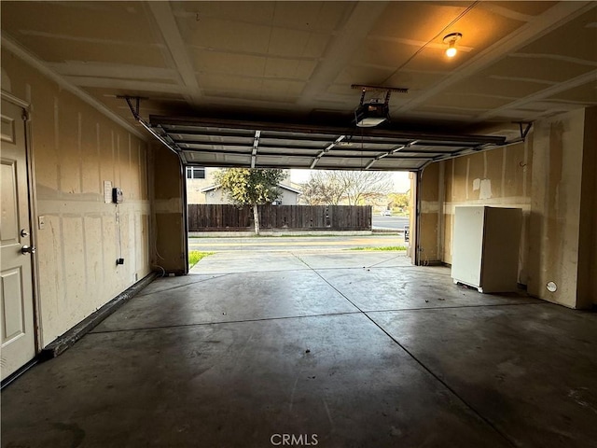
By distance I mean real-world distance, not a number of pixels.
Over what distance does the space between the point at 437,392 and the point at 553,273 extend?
3.43m

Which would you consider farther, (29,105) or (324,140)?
(324,140)

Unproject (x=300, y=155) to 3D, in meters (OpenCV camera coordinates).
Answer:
(0.05, -1.33, 5.89)

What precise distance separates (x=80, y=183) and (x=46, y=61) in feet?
4.14

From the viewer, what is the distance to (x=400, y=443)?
1.80 meters

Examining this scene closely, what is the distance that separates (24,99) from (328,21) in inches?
103

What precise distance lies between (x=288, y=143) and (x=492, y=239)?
3.69 m

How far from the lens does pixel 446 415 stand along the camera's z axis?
204 cm

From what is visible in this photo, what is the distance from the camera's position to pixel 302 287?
5.36 meters

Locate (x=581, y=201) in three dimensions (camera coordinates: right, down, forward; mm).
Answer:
(3742, -302, 4023)

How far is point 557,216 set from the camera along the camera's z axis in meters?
4.32

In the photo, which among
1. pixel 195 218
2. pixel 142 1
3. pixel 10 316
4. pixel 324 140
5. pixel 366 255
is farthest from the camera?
pixel 195 218

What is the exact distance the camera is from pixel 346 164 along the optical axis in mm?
6684

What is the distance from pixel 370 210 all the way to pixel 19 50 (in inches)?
618

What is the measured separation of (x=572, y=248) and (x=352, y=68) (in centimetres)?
389

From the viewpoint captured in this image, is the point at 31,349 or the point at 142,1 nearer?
the point at 142,1

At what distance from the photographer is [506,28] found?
2230 mm

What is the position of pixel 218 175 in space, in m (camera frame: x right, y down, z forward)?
(-4.19, -2.57, 15.99)

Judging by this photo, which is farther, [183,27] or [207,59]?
[207,59]

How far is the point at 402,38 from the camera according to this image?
2.34 meters

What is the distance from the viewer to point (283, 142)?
16.6ft

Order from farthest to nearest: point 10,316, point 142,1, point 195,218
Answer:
point 195,218
point 10,316
point 142,1

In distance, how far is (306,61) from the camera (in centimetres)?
273
